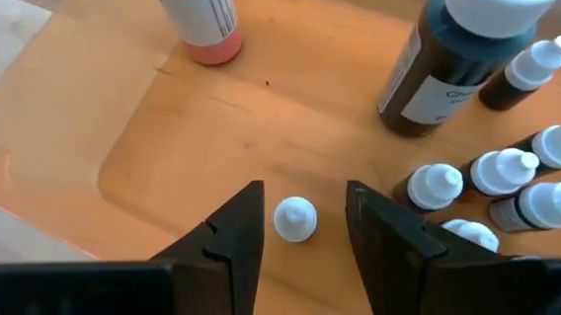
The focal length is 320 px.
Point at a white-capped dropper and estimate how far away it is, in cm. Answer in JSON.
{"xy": [294, 218], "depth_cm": 14.0}
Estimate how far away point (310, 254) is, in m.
0.153
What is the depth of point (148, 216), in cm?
16.4
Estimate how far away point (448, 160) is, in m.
0.163
